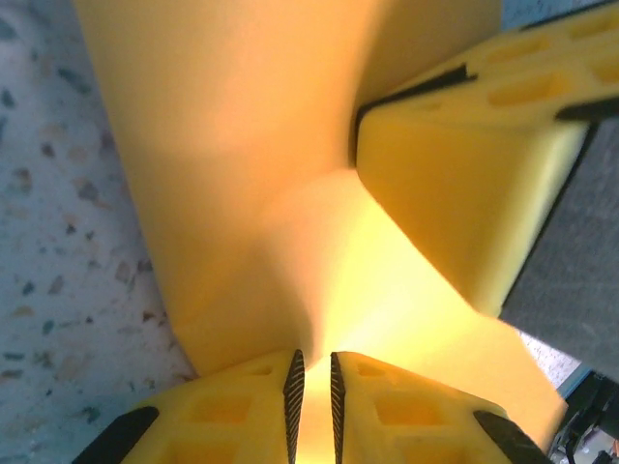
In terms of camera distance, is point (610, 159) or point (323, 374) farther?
point (323, 374)

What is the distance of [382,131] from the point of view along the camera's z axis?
6.7 cm

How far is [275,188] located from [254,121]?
0.012m

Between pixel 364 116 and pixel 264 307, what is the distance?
0.043 meters

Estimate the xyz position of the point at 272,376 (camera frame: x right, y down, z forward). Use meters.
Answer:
(-0.007, 0.029, 0.074)

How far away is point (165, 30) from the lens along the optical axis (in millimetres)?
48

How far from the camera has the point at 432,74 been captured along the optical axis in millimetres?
71

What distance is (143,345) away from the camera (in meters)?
0.067

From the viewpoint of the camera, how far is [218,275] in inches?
2.66

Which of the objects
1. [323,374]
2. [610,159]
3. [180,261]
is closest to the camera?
[610,159]

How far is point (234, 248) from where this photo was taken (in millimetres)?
67

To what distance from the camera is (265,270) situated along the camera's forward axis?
0.240ft

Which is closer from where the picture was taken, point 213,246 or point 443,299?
point 213,246

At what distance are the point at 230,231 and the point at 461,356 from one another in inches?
4.76

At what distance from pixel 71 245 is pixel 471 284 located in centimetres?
6.2

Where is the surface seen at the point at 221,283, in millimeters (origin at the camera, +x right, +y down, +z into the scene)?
(-16, 10, 69)

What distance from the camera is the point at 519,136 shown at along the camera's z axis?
46 millimetres

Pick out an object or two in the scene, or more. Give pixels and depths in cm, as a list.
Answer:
- orange sheet [243, 144]: 6.0 cm
